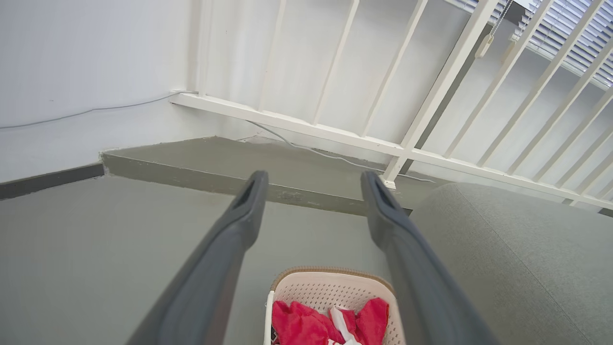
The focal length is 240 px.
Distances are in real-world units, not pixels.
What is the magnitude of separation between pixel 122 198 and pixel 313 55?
810mm

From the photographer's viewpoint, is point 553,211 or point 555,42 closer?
point 553,211

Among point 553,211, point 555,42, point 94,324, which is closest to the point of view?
point 94,324

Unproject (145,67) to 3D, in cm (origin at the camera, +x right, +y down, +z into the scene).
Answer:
(-43.0, -26.3, 61.3)

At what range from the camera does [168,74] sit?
666 millimetres

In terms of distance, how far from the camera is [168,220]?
2.059ft

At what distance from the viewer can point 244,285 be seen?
54.3 cm

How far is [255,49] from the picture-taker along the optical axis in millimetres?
831

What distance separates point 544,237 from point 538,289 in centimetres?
14.0

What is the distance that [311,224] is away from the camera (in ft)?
2.529

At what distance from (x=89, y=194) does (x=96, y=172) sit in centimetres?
8.2

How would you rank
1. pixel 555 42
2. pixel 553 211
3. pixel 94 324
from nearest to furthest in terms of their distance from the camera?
pixel 94 324
pixel 553 211
pixel 555 42

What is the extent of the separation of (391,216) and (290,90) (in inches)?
38.26

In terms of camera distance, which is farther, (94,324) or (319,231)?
(319,231)

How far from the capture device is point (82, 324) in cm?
39.1

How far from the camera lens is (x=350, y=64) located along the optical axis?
949 mm

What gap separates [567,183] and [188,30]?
68.13 inches

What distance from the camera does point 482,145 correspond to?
102.6 cm

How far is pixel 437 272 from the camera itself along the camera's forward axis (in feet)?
0.213

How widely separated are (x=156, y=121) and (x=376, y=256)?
80.9cm

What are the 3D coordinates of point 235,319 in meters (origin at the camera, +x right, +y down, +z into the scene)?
(-0.146, 0.322, 0.478)

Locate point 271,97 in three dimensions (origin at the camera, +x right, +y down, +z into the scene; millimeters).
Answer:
(-145, -281, 976)

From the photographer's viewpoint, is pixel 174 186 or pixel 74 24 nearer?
pixel 74 24
